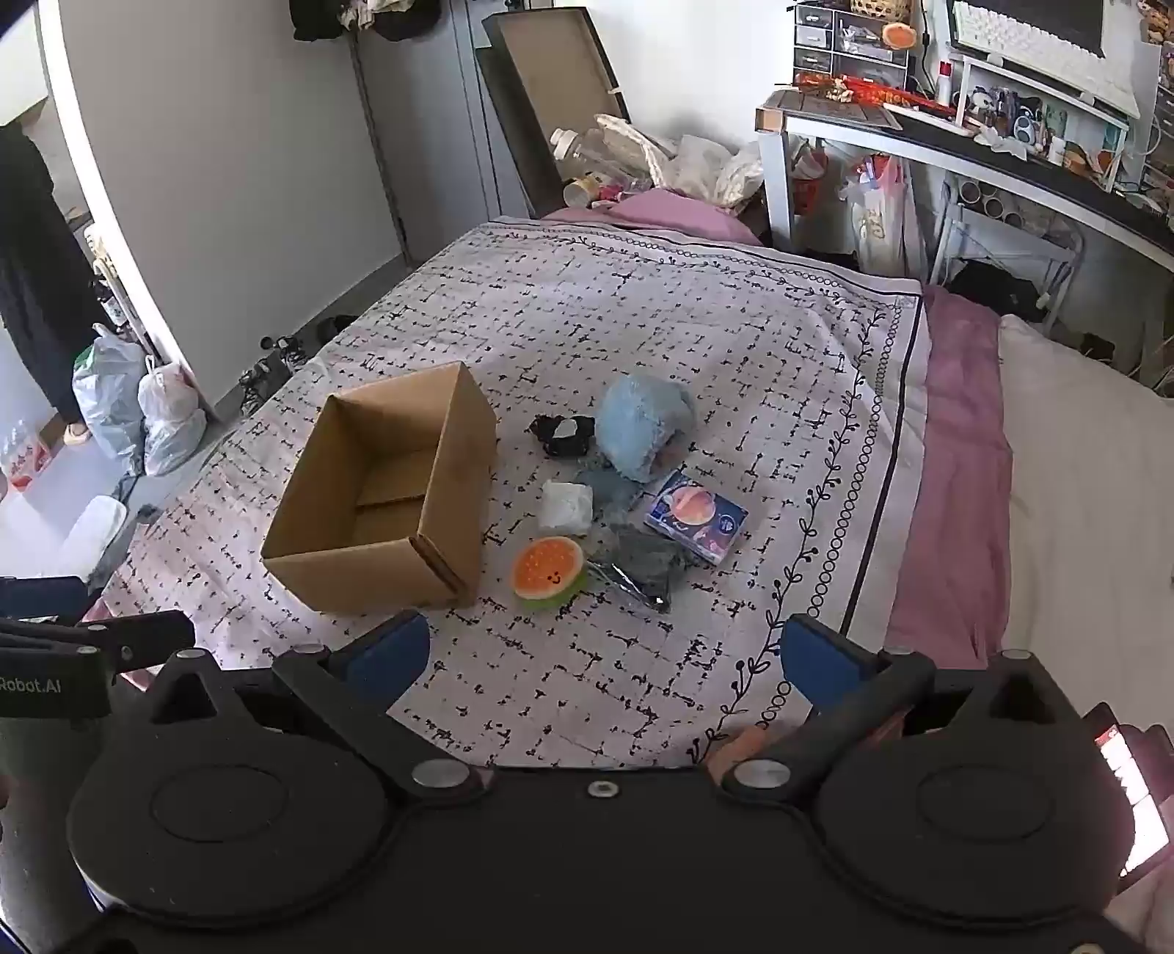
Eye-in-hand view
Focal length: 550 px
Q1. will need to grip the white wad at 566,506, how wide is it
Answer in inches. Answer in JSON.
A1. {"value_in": 1.6}

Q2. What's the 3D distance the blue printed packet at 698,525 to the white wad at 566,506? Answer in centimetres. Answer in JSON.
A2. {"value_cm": 10.3}

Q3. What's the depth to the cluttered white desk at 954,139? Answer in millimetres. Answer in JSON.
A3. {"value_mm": 570}

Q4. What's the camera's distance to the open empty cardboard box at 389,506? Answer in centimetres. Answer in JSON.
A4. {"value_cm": 49.2}

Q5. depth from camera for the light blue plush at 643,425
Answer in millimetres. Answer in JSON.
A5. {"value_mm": 426}

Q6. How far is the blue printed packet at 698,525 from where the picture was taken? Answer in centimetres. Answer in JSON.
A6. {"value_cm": 42.0}

